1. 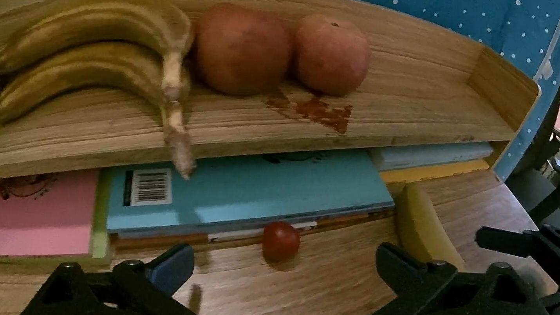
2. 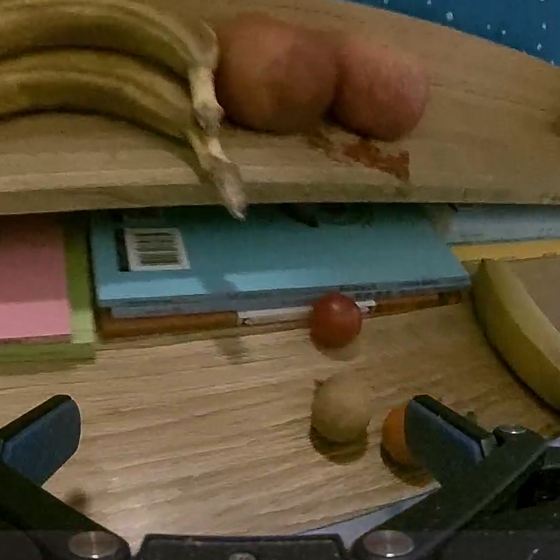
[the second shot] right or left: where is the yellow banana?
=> Right.
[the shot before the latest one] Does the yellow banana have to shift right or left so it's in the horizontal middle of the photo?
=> Right.
